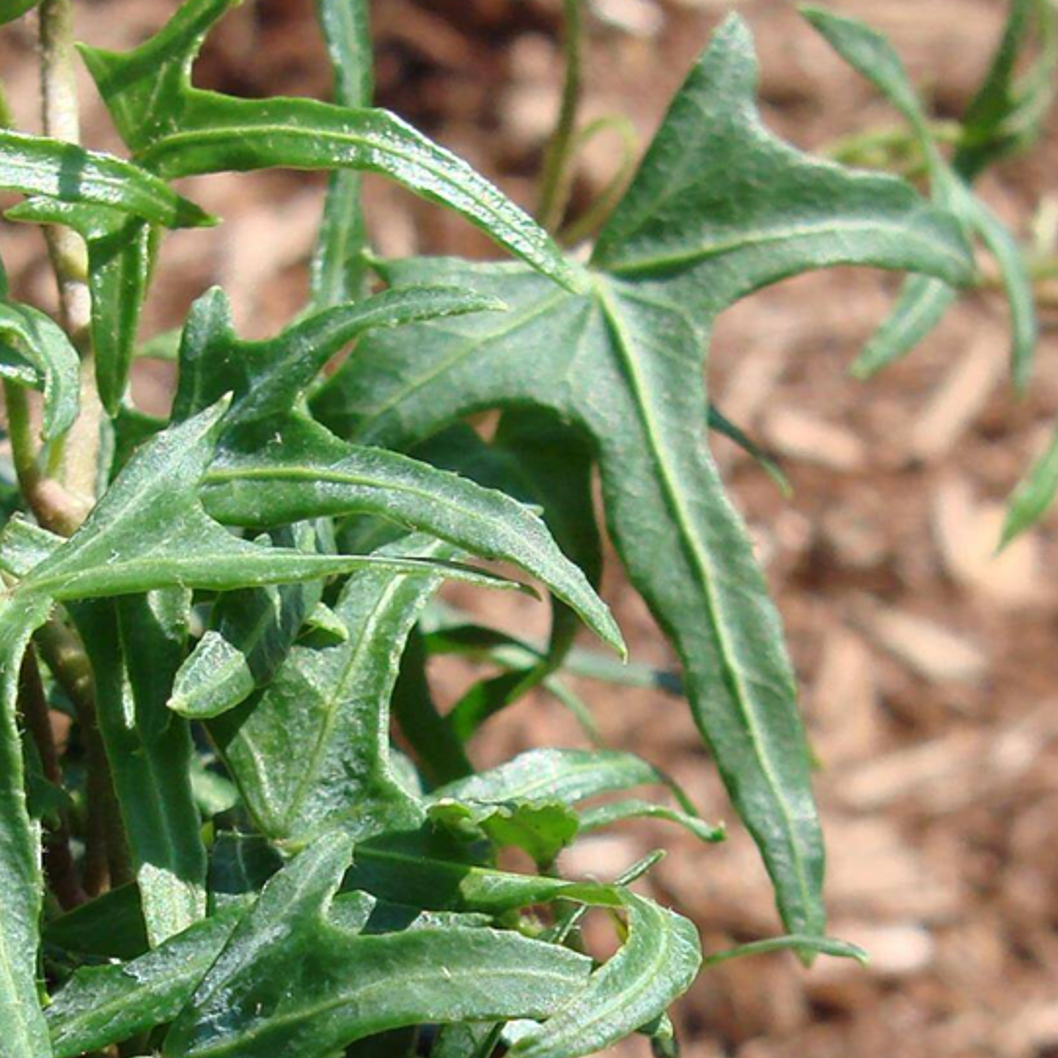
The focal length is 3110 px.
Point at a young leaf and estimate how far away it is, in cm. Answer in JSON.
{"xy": [656, 397], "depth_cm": 26.2}
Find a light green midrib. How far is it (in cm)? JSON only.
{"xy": [706, 583], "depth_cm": 25.5}
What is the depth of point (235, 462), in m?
0.228
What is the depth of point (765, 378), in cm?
53.2
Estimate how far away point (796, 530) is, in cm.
52.0
